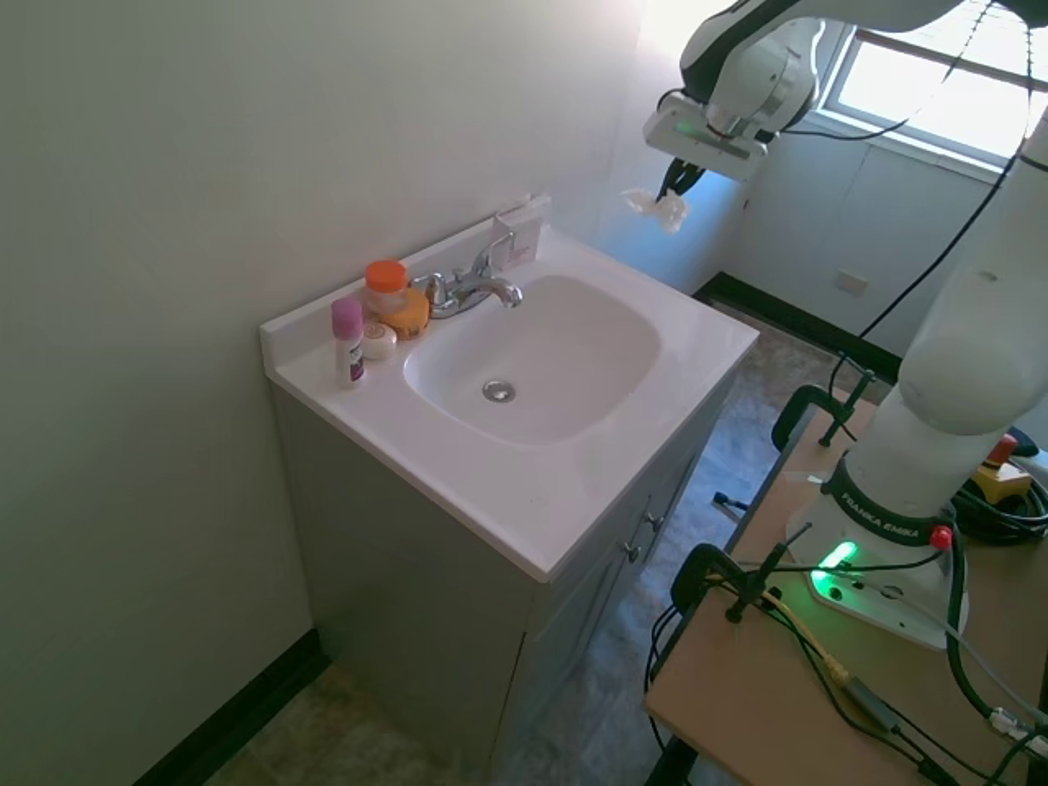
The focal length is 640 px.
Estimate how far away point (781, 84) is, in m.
0.808
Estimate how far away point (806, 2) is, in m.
0.673
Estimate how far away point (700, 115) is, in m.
0.963
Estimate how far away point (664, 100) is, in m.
0.954
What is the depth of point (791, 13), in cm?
69.2
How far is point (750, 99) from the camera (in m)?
0.820
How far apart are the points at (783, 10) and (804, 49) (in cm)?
15.5
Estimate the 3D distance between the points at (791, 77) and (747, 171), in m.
0.231
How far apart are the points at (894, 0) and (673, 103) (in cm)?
36.3
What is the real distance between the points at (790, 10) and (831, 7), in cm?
4.4
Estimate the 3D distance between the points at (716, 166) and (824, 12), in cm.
35.8
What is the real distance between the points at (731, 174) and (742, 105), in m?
0.217
